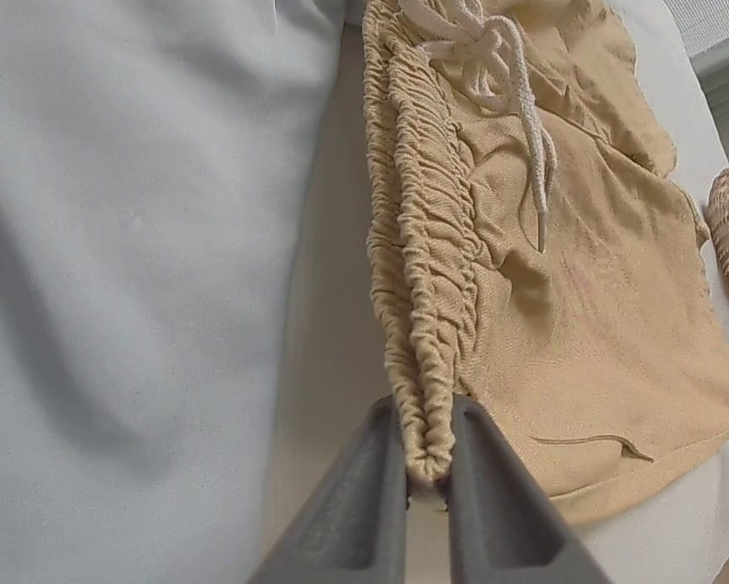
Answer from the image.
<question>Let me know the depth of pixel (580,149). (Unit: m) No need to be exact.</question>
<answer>0.23 m</answer>
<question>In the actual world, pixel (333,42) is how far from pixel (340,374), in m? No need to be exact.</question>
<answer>0.13 m</answer>
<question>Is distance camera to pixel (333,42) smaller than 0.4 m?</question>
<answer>yes</answer>
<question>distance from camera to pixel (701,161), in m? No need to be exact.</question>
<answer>0.59 m</answer>
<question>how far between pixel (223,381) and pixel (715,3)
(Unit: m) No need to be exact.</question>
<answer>1.94 m</answer>
